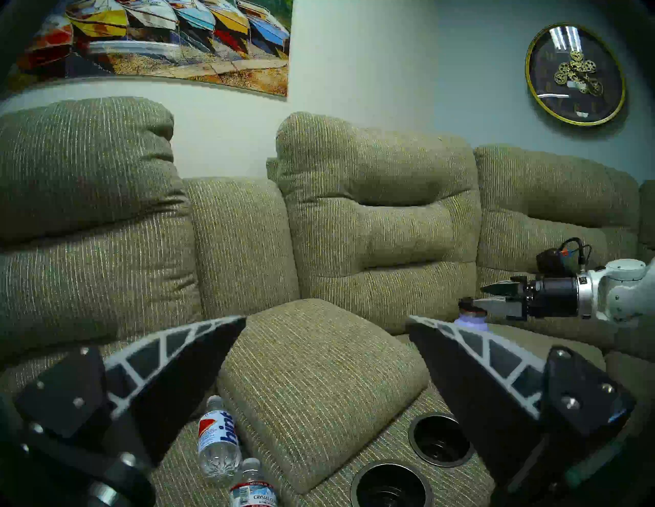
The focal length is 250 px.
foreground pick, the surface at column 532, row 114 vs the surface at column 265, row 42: surface at column 265, row 42
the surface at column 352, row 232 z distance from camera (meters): 0.703
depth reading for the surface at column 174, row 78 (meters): 0.687
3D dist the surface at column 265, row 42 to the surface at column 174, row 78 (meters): 0.375
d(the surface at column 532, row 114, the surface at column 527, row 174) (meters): 0.657
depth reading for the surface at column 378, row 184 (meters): 0.745
